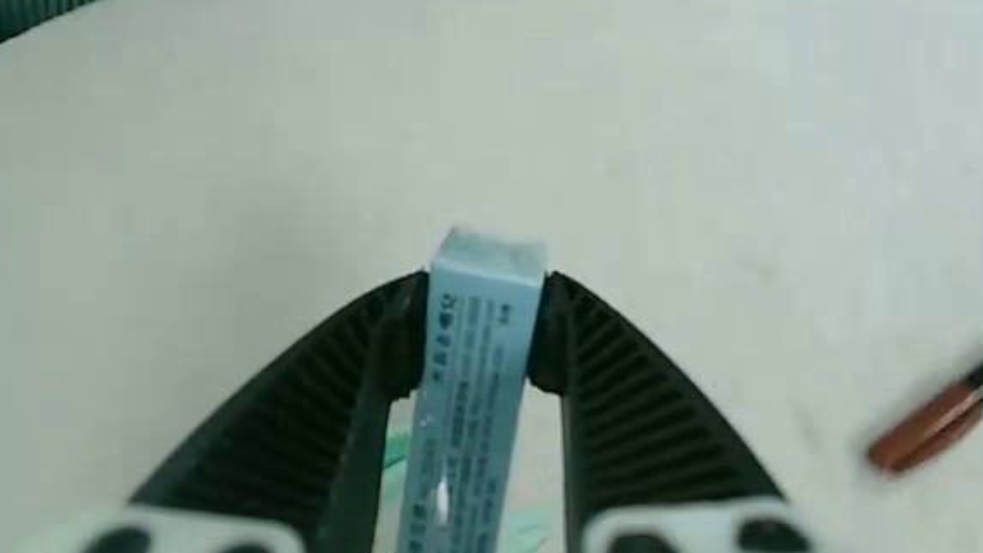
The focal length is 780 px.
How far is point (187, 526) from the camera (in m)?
0.076
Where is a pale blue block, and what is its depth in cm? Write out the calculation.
Pixel: (469, 420)
Endpoints: (414, 409), (517, 422)
Size in pixels = sqrt((517 - 414)^2 + (422 - 409)^2) = 104 px
Real size ≈ 1.8 cm
Depth = focal length * real size / size in pixels = 780 * 1.8 / 104 = 13.5 cm
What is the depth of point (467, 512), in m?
0.140
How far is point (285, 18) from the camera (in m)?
0.417
